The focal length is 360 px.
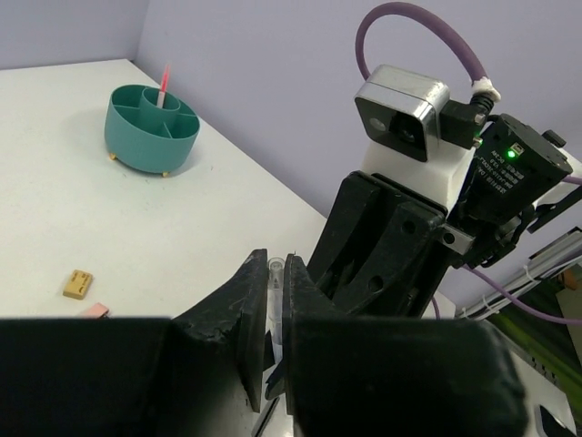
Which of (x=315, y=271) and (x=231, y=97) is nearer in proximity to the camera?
(x=315, y=271)

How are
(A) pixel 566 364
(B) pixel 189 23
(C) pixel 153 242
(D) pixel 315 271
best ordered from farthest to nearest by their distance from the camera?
(A) pixel 566 364
(B) pixel 189 23
(C) pixel 153 242
(D) pixel 315 271

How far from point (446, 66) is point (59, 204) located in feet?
2.147

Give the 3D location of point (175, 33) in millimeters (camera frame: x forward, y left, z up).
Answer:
(800, 262, 426)

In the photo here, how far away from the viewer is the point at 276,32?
0.710 m

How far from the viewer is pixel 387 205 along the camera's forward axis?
0.199 metres

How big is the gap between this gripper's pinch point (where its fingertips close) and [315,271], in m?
0.056

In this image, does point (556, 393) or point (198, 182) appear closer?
point (198, 182)

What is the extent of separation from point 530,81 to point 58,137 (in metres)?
0.779

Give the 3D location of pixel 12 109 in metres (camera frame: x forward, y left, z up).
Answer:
(0.569, 0.450, 0.181)

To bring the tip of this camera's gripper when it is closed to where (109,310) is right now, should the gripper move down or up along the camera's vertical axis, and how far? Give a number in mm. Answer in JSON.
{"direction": "down", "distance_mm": 93}

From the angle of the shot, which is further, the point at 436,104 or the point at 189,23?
the point at 189,23

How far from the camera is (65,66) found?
712 mm

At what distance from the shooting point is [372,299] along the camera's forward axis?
18.1 centimetres

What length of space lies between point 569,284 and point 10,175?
326.4 cm

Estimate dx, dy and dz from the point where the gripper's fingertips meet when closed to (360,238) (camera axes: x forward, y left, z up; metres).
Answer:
(0.057, -0.046, 0.007)

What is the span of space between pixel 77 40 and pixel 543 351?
3.005m

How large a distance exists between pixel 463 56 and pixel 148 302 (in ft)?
1.452

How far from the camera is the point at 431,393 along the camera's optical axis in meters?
0.030

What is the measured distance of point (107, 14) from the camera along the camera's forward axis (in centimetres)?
72.4

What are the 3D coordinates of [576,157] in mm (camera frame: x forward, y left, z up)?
(594, -481, 109)

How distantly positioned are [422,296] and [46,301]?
16.25 inches

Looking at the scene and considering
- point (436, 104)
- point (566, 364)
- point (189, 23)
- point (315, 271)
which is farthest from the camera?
point (566, 364)

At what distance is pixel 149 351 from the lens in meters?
0.033

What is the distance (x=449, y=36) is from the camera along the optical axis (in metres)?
0.185

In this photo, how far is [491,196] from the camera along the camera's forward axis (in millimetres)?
228

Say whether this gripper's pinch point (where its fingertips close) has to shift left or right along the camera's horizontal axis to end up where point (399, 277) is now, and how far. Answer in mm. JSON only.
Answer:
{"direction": "right", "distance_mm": 61}
